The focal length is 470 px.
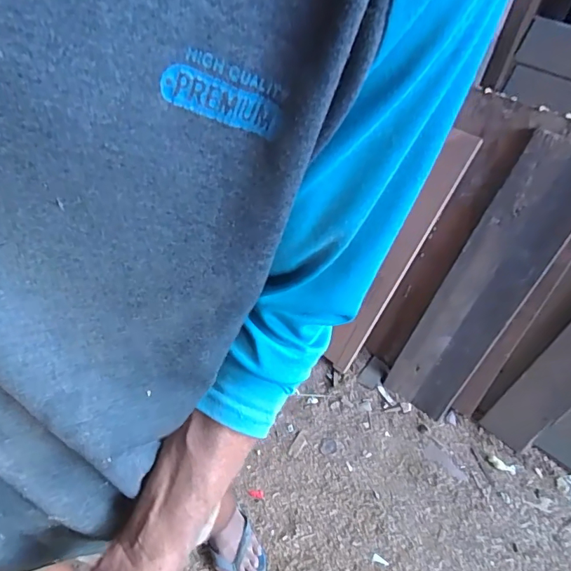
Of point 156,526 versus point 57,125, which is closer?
point 57,125

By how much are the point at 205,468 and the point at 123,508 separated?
0.319 ft

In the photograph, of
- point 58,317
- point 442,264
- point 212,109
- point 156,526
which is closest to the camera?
point 212,109

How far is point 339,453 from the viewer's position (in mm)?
1208

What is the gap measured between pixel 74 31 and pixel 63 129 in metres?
0.028

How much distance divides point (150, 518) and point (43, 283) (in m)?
0.225

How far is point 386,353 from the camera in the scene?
1.365 metres

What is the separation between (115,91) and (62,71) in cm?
1.6

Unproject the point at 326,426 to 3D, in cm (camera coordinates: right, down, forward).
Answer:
(11.0, 39.5, 125.7)

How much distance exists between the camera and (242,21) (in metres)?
0.155

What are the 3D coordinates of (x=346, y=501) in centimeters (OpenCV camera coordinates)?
(15.1, 54.7, 112.1)

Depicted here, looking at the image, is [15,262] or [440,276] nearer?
[15,262]

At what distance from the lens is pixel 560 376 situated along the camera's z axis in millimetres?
1195

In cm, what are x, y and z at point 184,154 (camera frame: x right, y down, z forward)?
(-3.8, -4.5, 17.7)

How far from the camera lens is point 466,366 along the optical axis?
1.255 m

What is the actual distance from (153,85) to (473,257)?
1142 mm

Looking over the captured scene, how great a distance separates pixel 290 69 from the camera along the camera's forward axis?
16.6 cm

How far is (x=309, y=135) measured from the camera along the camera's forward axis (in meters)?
0.173

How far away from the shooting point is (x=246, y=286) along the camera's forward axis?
0.758 feet

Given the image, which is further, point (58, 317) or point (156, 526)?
point (156, 526)

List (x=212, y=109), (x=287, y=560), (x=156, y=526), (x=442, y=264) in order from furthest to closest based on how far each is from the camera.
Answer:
(x=442, y=264) > (x=287, y=560) > (x=156, y=526) > (x=212, y=109)

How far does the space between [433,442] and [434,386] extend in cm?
14.9

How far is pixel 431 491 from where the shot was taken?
3.789ft
